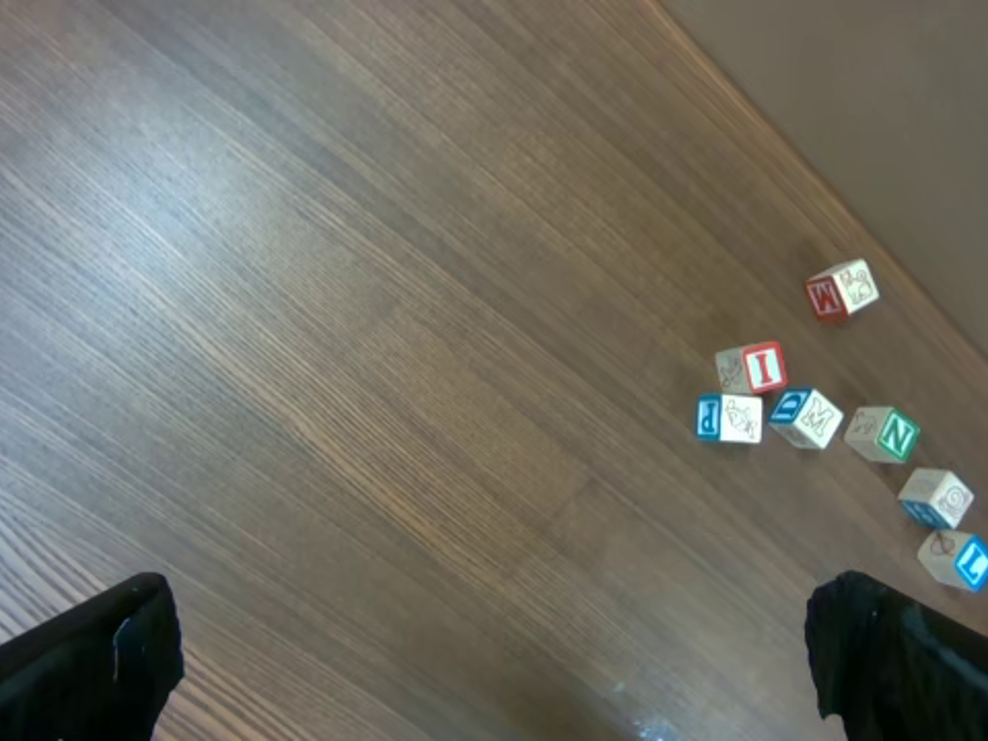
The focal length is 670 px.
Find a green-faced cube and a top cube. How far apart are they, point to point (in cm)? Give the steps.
Green-faced cube: at (881, 435), depth ≈ 46.0 cm
Top cube: at (840, 289), depth ≈ 45.9 cm
Difference in the image plane ≈ 10.5 cm
Depth difference = 46.0 - 45.9 = 0.1 cm
Distance = √(difference in the image plane² + depth difference²) = √(10.5² + 0.1²) = 10.5 cm
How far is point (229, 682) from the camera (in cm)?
36.6
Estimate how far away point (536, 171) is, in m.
0.440
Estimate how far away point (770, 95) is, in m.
0.480
